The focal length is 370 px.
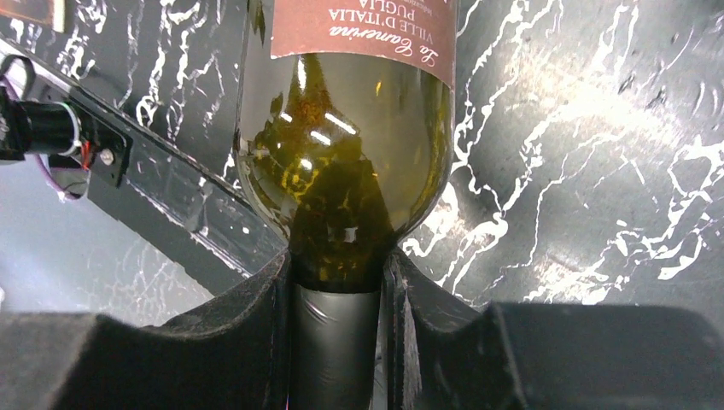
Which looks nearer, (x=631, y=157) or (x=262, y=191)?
(x=262, y=191)

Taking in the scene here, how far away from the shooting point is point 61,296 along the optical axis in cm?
56.2

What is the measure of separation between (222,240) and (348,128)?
35.3cm

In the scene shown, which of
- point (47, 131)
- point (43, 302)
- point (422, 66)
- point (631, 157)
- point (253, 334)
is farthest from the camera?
point (43, 302)

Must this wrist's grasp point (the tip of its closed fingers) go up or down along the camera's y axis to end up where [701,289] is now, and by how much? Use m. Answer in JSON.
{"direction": "down", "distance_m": 0.037}

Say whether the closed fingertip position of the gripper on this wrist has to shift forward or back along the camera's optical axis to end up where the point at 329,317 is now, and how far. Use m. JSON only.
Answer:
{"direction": "back", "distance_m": 0.038}

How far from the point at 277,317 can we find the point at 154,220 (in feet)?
1.379

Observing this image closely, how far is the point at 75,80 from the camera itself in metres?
0.463

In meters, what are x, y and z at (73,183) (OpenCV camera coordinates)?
(-0.394, -0.035, 0.500)

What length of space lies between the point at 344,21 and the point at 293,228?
58 mm

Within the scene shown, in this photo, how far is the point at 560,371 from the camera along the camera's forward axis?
31 mm

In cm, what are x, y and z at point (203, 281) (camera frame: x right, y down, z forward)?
(-18.6, 8.5, 43.1)

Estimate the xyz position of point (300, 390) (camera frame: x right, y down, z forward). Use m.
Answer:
(-0.019, 0.056, 0.113)

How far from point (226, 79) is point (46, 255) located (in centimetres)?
44.2

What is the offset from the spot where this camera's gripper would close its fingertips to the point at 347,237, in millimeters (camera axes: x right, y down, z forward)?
(4, -9, -42)

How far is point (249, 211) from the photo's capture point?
391mm

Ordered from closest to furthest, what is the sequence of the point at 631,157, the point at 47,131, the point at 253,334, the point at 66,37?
the point at 253,334, the point at 631,157, the point at 47,131, the point at 66,37

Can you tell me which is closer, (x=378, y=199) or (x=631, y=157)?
(x=378, y=199)

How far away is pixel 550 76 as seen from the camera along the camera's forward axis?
0.861 feet

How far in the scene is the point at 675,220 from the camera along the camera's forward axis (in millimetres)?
248

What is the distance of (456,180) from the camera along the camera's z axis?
30.0cm

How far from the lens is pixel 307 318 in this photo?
112 mm

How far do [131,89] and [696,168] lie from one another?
1.748 ft

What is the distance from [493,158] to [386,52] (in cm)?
21.2

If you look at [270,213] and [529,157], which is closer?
[270,213]

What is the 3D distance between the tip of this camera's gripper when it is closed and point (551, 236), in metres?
0.199

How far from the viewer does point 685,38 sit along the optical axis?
231 mm
